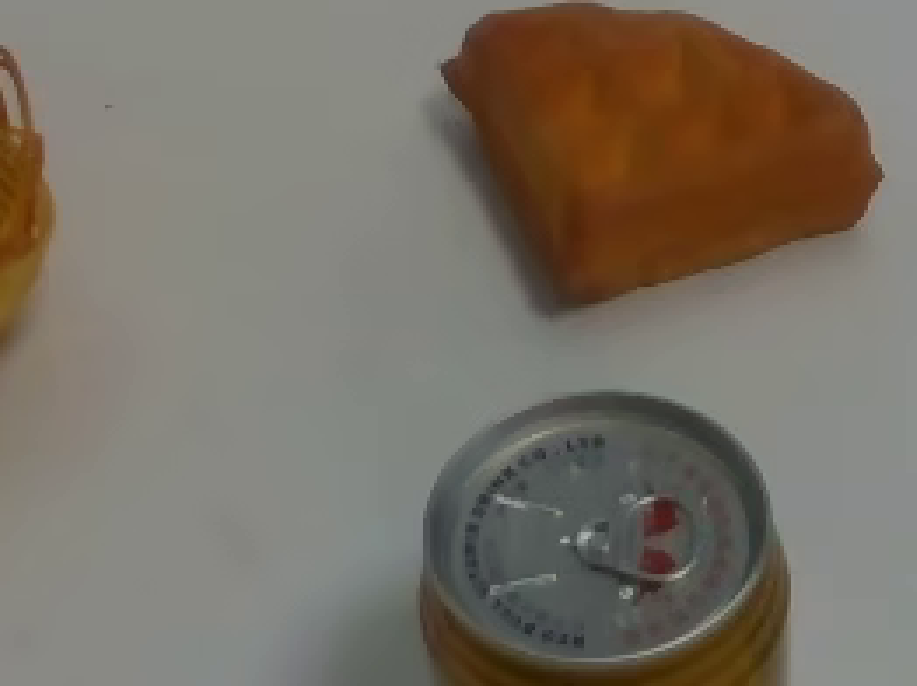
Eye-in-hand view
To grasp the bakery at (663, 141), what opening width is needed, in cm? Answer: 8.5 cm
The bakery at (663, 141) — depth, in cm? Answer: 50.3 cm
